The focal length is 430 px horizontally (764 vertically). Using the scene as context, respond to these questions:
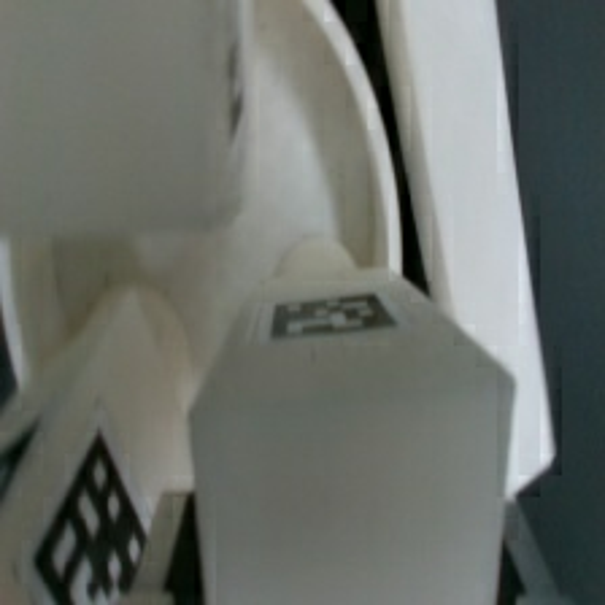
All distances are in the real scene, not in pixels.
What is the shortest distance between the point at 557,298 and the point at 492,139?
0.065 metres

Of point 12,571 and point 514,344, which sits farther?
point 514,344

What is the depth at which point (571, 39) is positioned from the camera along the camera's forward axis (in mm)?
130

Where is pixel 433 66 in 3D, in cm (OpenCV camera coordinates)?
(3.0, -3.0, 10.0)

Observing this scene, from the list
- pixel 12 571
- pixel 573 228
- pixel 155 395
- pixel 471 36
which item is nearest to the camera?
pixel 12 571

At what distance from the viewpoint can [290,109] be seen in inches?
4.97

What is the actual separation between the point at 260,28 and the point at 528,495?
140 millimetres

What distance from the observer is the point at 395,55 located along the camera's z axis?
0.366 feet

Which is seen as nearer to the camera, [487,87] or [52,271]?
[487,87]

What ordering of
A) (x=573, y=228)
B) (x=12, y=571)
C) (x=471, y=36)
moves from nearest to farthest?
(x=12, y=571), (x=471, y=36), (x=573, y=228)

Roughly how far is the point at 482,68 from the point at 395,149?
0.035 meters

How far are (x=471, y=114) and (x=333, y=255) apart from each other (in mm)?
47

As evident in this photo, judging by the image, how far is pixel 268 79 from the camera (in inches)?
4.88

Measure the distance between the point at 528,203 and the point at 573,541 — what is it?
8.8 centimetres

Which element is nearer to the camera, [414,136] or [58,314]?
[414,136]

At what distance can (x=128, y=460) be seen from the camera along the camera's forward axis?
0.346 feet

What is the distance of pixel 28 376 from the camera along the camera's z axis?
0.118m

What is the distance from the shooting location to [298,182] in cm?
13.1

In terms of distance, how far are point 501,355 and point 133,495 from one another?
0.099 metres

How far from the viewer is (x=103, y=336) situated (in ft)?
0.355

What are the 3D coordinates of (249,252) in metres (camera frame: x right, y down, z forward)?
(-0.018, -0.008, 0.135)

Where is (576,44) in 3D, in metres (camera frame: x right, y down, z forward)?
(0.083, -0.044, 0.131)

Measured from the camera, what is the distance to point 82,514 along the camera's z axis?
9.0cm
